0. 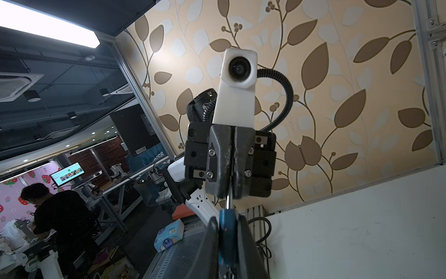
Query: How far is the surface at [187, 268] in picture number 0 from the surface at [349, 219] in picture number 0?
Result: Approx. 0.638 m.
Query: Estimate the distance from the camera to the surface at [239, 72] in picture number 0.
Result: Approx. 0.155 m.
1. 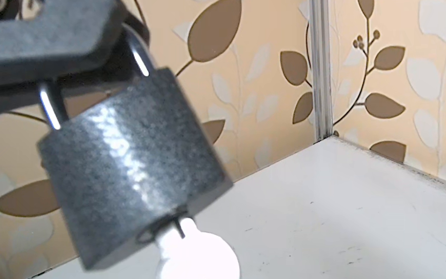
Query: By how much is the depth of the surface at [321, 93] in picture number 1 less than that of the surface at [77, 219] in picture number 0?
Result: 1.060 m.
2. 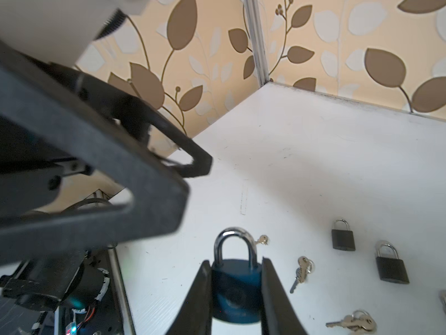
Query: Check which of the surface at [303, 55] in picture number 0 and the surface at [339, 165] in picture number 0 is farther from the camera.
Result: The surface at [339, 165] in picture number 0.
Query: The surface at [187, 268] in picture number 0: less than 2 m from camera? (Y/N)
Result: Y.
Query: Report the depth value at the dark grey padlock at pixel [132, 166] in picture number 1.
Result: Approx. 0.075 m.
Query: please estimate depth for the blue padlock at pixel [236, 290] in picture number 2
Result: Approx. 0.074 m.
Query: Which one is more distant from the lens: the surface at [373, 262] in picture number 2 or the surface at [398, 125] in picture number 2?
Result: The surface at [398, 125] in picture number 2.
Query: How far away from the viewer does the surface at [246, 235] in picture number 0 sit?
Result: Approx. 0.076 m.
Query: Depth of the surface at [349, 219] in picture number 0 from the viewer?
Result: Approx. 0.532 m.
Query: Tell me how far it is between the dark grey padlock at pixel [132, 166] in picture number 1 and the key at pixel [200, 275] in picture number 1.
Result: Approx. 0.025 m.
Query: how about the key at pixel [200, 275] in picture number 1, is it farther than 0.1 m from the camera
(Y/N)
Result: N.
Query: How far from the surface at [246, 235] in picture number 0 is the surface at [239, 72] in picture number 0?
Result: Approx. 0.130 m.
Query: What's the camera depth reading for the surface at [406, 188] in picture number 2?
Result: Approx. 0.318 m.
